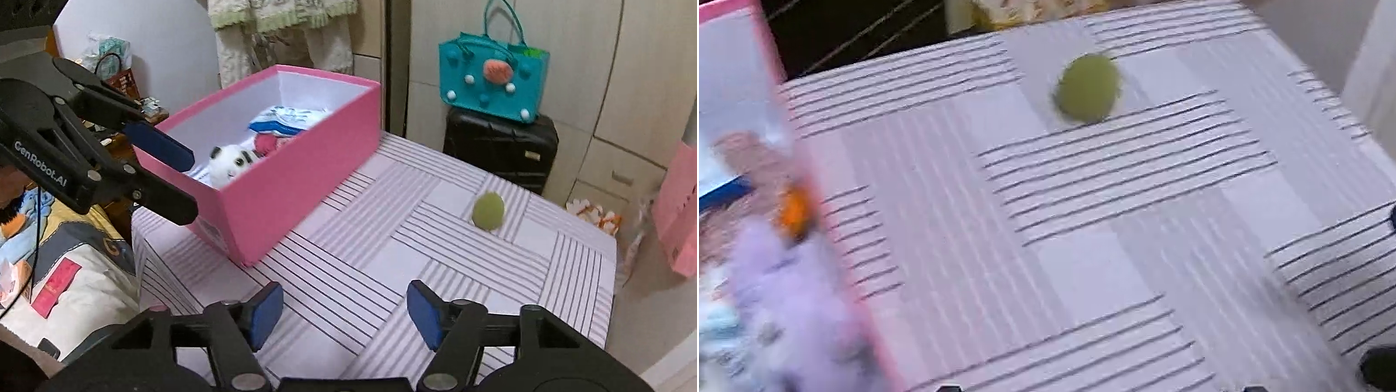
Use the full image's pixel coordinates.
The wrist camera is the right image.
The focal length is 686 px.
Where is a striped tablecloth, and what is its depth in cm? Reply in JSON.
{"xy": [1088, 263], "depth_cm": 38.3}
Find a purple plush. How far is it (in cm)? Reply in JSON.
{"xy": [795, 309], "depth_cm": 24.6}
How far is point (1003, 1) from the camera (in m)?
1.314
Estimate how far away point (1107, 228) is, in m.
0.400
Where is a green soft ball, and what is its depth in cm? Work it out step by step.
Position in the image: (1088, 89)
Edge pixels: (1068, 124), (1108, 56)
Span in pixels = √((1108 - 1068)² + (124 - 56)²) = 79 px
Real span ≈ 5.2 cm
Depth = focal length × real span / span in pixels = 686 × 5.2 / 79 = 45.2 cm
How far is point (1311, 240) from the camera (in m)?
0.411
